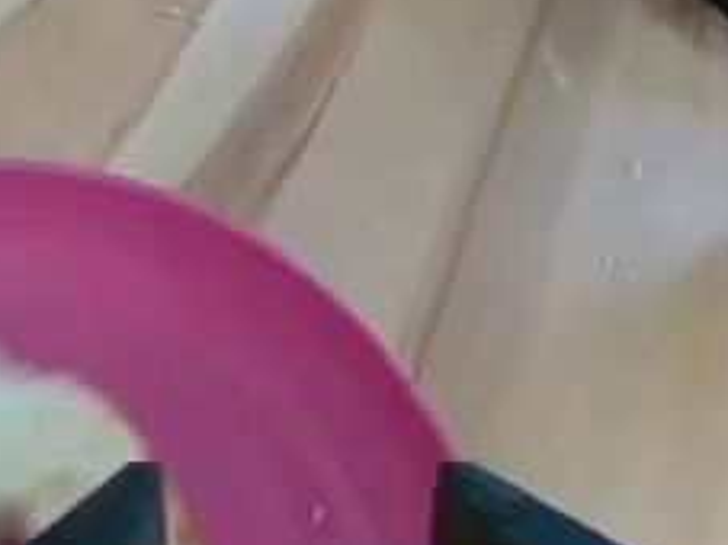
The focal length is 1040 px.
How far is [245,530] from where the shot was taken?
9.00 inches

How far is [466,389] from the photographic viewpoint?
0.983ft

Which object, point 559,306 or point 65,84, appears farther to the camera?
point 559,306

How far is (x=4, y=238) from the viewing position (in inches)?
8.41

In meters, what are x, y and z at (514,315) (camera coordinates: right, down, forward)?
(0.044, 0.014, 0.324)

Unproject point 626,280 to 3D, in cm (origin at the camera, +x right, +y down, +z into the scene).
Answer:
(8.5, 0.3, 36.0)

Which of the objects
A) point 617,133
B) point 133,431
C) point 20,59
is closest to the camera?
point 133,431

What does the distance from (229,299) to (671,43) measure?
10.83 inches

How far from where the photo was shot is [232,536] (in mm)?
226

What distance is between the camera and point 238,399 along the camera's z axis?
0.779 feet

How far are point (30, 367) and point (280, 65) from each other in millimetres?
144

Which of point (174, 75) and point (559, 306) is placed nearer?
point (174, 75)

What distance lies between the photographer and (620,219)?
374 millimetres

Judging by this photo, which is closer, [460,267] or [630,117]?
[460,267]

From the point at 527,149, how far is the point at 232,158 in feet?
0.380

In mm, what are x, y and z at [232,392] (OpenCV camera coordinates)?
(-30, 28, 237)

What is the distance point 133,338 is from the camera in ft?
0.741

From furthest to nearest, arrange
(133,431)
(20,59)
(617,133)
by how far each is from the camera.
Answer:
(617,133) > (20,59) > (133,431)

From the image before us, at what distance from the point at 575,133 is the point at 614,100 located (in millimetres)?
31

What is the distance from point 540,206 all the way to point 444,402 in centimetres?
9.1

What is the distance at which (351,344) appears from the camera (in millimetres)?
249

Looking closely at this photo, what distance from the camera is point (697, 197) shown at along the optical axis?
405 mm

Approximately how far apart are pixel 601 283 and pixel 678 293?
0.119 ft
